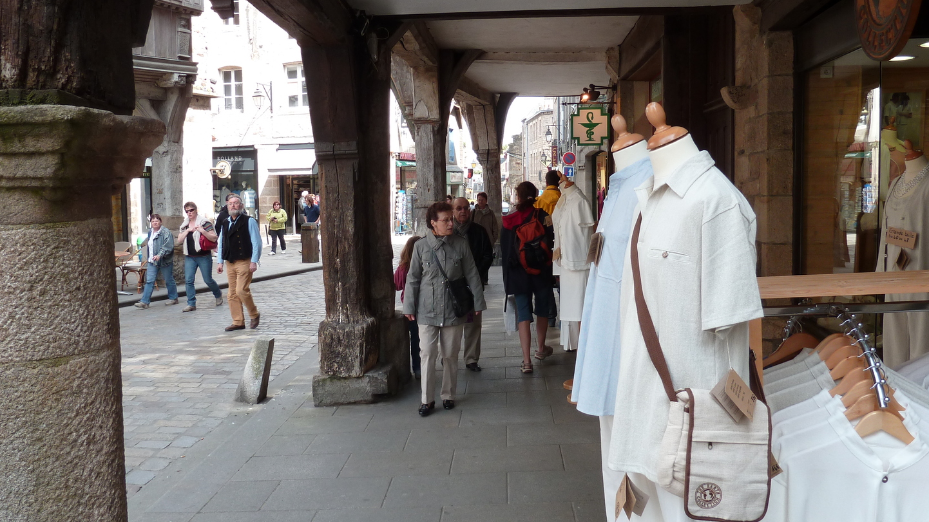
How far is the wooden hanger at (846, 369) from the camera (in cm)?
216.2
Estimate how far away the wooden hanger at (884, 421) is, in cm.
197.0
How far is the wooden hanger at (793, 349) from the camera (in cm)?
261.7
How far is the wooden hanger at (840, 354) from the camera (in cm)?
223.4
